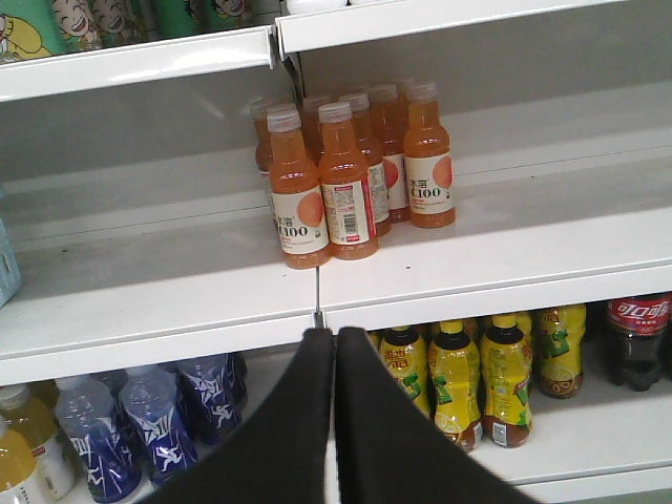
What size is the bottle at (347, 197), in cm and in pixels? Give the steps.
Physical span ≈ 19.6 cm
Edges: (334, 103), (356, 258)
Span in the image = √((356 − 334)² + (258 − 103)²) = 157 px
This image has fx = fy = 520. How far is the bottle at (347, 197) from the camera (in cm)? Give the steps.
Distance = focal length × physical span / span in the image = 520 × 19.6 / 157 = 64.9 cm
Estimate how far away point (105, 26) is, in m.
0.620
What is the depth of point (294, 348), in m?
1.008
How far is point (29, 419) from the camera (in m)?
0.708
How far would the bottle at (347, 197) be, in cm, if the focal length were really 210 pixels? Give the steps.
Distance = focal length × physical span / span in the image = 210 × 19.6 / 157 = 26.2 cm
